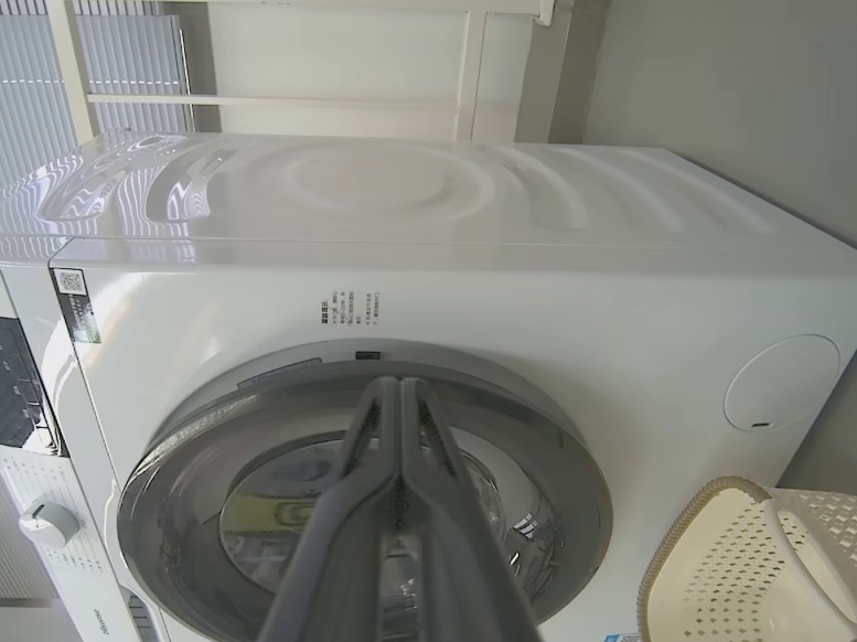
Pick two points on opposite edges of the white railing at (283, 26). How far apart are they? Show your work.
Real size ~ 77.9 cm
Edge pixels: (51, 26), (484, 26)
Size in pixels = 484 - 51 = 433 px
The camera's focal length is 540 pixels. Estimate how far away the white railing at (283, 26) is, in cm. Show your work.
Depth = focal length * real size / size in pixels = 540 * 77.9 / 433 = 97.2 cm
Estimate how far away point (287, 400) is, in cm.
38.5
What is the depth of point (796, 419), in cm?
46.8
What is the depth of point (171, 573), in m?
0.49
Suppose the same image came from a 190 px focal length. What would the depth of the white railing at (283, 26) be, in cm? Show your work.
Depth = focal length * real size / size in pixels = 190 * 77.9 / 433 = 34.2 cm
